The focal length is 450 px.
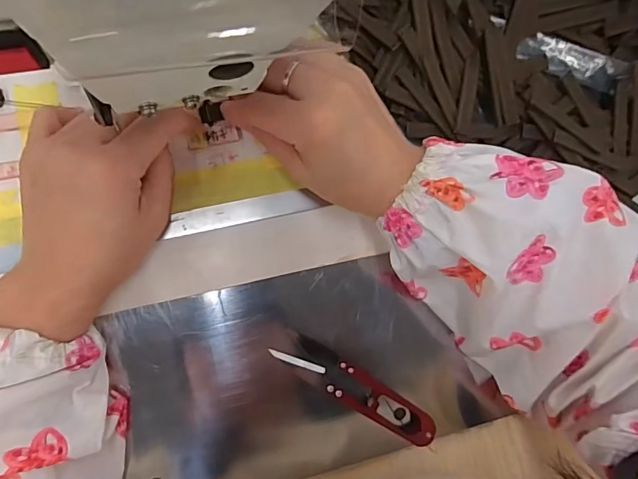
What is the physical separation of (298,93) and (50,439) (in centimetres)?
21.3

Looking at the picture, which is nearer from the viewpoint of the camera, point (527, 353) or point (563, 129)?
point (527, 353)

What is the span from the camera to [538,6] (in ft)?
1.006

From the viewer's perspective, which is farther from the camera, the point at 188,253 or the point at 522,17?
the point at 522,17

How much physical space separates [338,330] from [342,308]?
1.4cm

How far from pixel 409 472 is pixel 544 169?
8.51 inches

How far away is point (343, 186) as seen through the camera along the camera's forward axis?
25.4 centimetres

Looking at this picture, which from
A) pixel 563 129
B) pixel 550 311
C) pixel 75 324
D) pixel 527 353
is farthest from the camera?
pixel 563 129

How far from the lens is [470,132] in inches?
11.87

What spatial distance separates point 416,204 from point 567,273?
0.086 metres

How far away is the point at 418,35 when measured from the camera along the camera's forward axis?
28.9cm

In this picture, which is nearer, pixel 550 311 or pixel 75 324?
pixel 75 324

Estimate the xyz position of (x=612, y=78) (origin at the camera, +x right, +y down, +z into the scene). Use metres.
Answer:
(0.196, -0.107, 0.325)

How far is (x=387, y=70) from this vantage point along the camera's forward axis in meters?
0.289

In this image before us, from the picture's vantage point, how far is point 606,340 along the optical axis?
0.254 meters

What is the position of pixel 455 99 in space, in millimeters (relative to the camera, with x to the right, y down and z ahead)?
(86, -89, 301)

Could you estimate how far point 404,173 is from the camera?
0.252 m

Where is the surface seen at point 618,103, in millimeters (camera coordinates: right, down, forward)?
(200, -91, 325)

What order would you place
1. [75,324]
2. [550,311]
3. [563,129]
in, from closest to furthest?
[75,324], [550,311], [563,129]

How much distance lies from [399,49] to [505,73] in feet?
0.242

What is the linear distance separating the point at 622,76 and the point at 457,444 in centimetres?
27.1

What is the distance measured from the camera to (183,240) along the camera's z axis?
0.883 ft

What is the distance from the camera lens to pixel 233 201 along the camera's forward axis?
28.0 centimetres
